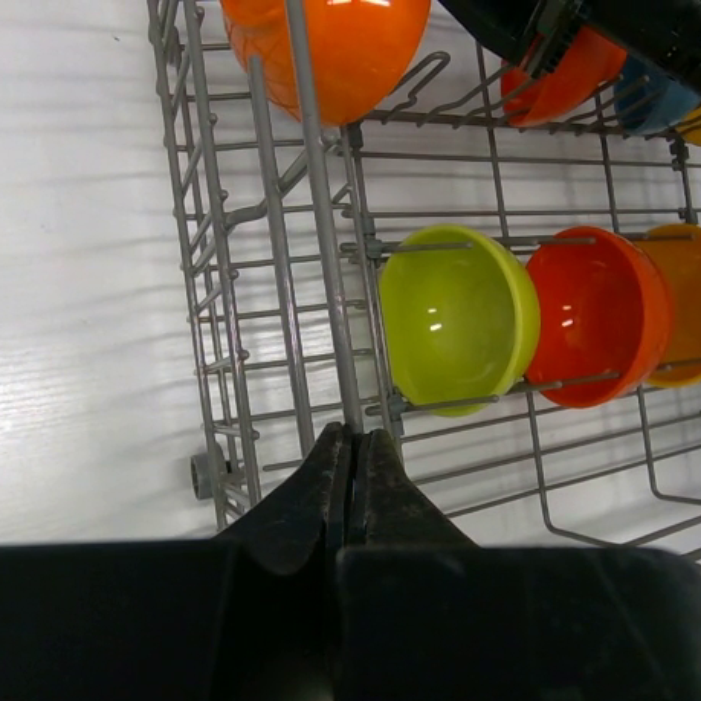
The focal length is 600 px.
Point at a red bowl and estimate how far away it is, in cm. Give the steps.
Location: (604, 297)
Edge pixels: (598, 404), (601, 230)
Span in pixels = √((601 − 598)² + (404 − 230)²) = 174 px
Actual span ≈ 10.1 cm
Distance from the camera = focal length × actual span ÷ span in pixels = 600 × 10.1 ÷ 174 = 34.8 cm
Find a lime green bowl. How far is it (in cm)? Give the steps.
Location: (461, 313)
Edge pixels: (448, 225), (473, 398)
Span in pixels = √((473 − 448)² + (398 − 225)²) = 175 px
Actual span ≈ 9.9 cm
Distance from the camera = focal length × actual span ÷ span in pixels = 600 × 9.9 ÷ 175 = 33.9 cm
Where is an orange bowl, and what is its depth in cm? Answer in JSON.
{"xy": [362, 38], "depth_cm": 27.4}
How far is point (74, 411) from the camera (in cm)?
32.7
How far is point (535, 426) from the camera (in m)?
0.428
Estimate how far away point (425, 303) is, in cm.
37.3
